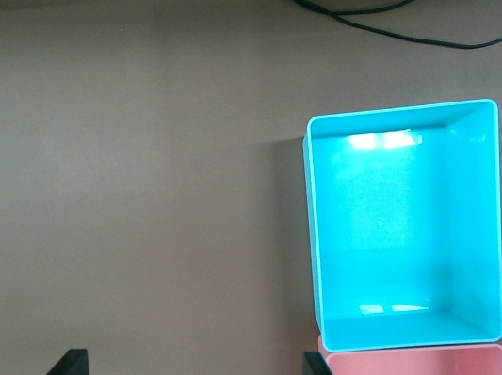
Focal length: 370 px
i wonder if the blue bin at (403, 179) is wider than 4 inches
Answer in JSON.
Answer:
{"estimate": true}
